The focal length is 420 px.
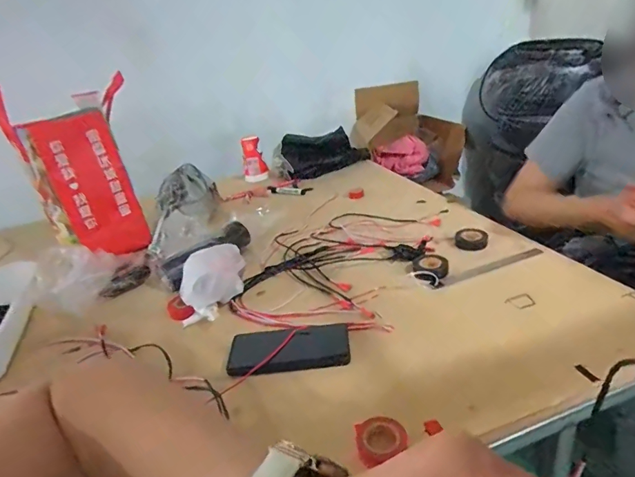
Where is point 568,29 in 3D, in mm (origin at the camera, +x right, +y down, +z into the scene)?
(1224, -1019, 2036)

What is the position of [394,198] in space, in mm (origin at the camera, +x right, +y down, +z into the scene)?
(207, -107, 1121)

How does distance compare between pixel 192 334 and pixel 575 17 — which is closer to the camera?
pixel 192 334

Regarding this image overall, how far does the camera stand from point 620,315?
0.56m

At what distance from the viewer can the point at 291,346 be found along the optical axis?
58.2 centimetres

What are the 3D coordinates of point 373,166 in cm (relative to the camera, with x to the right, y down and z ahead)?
(17.1, -21.9, 126.6)

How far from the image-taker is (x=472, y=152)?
2.11 meters

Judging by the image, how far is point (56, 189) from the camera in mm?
873

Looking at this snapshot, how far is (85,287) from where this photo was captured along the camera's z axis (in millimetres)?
818

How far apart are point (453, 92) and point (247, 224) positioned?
1.52 m

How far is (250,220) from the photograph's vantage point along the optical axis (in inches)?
40.26

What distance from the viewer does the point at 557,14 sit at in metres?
2.00

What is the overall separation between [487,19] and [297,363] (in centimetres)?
186.0

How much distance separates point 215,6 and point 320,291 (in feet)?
1.89

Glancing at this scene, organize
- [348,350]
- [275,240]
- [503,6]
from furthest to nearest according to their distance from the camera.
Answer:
[503,6] → [275,240] → [348,350]

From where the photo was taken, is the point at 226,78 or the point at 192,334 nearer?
the point at 192,334

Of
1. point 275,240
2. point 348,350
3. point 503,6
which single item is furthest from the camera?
point 503,6

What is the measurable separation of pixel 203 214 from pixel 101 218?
0.739 feet

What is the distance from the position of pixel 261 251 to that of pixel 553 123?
26.56 inches

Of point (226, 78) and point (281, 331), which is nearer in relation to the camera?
point (281, 331)

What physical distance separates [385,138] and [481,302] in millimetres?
1502

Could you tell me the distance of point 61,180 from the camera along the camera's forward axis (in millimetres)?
877

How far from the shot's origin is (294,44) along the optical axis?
1221 millimetres
